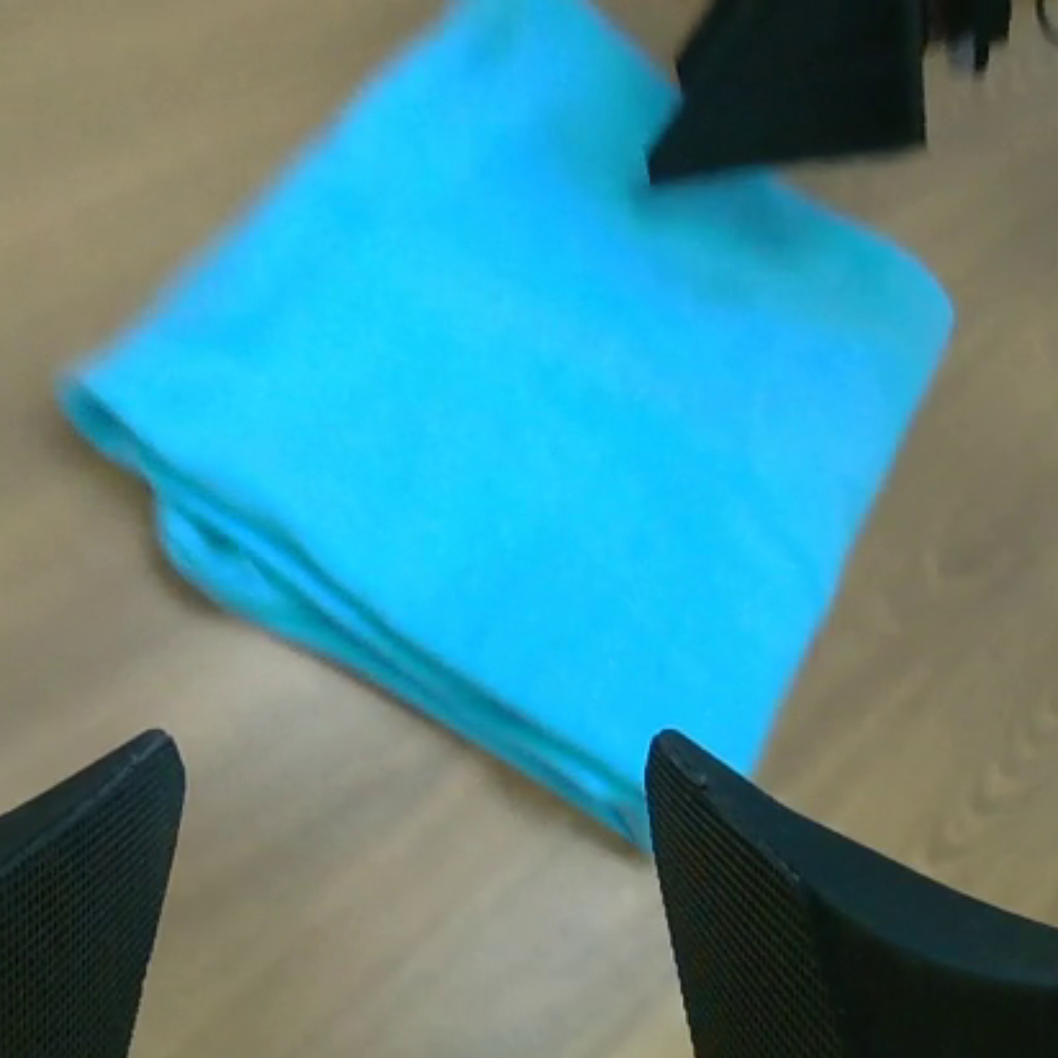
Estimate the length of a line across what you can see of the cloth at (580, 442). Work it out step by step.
Actual span ~ 21.2 cm
Endpoints: (263, 195), (816, 626)
Span in the image = sqrt((816 - 263)**2 + (626 - 195)**2) = 701 px
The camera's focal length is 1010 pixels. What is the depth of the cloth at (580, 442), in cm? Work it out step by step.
Distance = focal length * actual span / span in the image = 1010 * 21.2 / 701 = 30.5 cm
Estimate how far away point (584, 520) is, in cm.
30.2
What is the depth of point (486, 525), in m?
0.295
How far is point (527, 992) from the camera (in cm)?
27.6
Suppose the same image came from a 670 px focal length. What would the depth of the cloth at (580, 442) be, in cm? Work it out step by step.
Distance = focal length * actual span / span in the image = 670 * 21.2 / 701 = 20.3 cm
